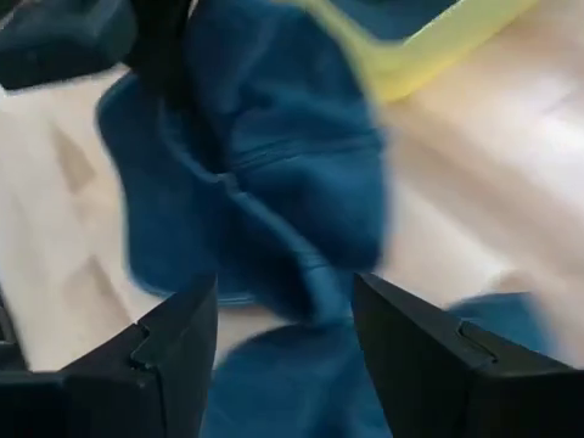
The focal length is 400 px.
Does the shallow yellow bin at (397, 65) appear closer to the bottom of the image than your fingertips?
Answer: no
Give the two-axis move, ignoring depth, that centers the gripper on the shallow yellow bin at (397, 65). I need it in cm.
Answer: right by 8.7, then up by 6.0
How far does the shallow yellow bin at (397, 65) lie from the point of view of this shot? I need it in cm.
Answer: 26.5
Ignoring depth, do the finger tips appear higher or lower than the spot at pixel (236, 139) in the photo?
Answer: lower
